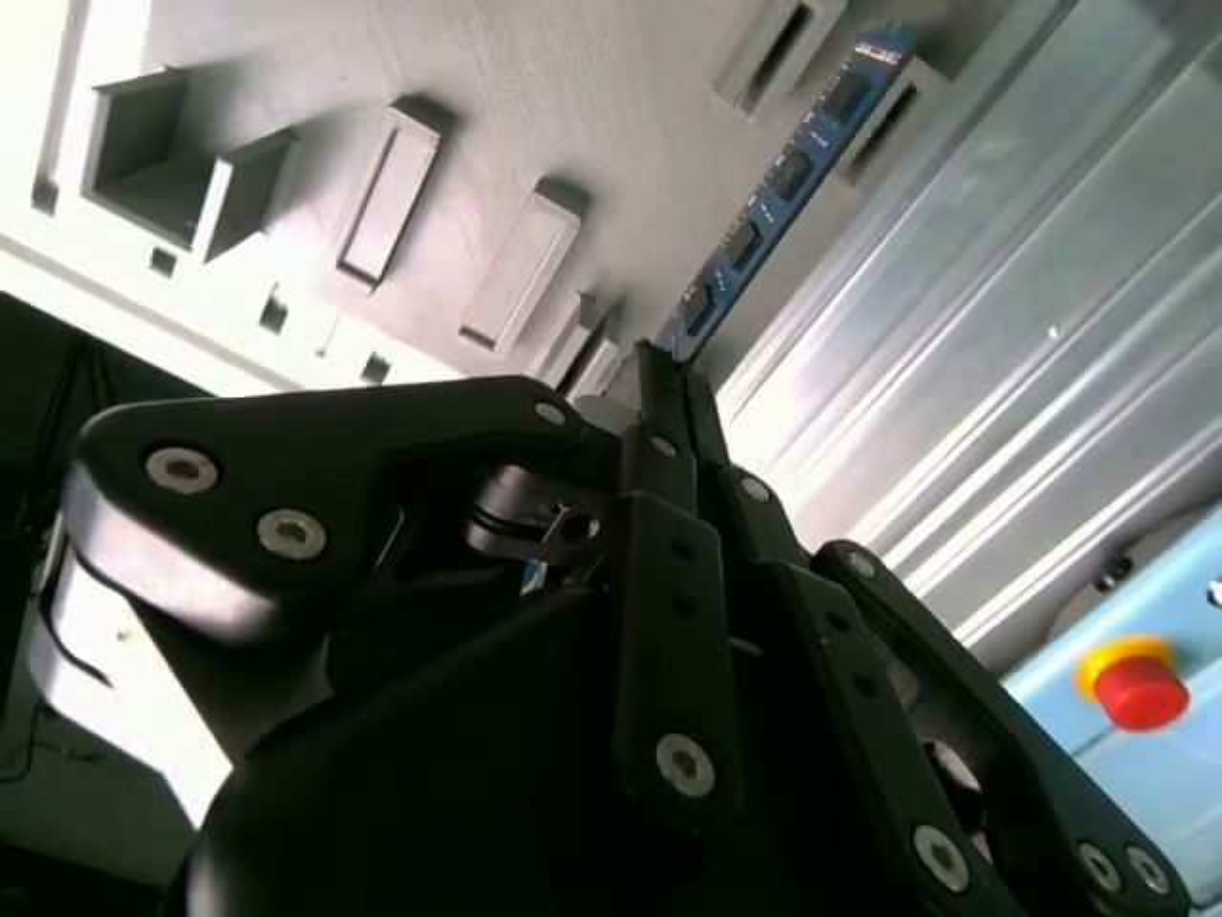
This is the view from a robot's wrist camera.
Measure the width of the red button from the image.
roughly 1 inch
